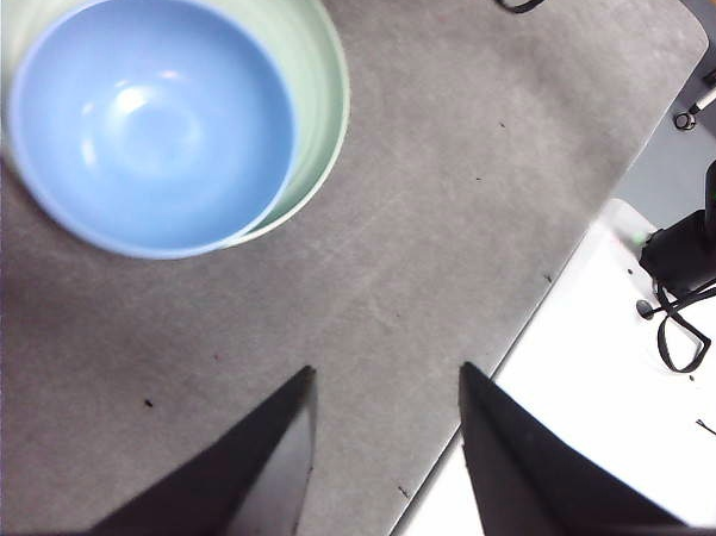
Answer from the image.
Q: how to center the jaws on the blue bowl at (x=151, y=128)? left or right, up or down, how much
A: Left 14.6 cm, up 2.5 cm
Q: My fingers vs the green plate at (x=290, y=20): how far apart, left to right?
A: Left 7.8 cm
Q: how far ahead of the gripper tips is the green plate along its axis
A: 34.7 cm
Q: How far past the fingertips, in the pointing direction, is the blue bowl?
A: 23.1 cm
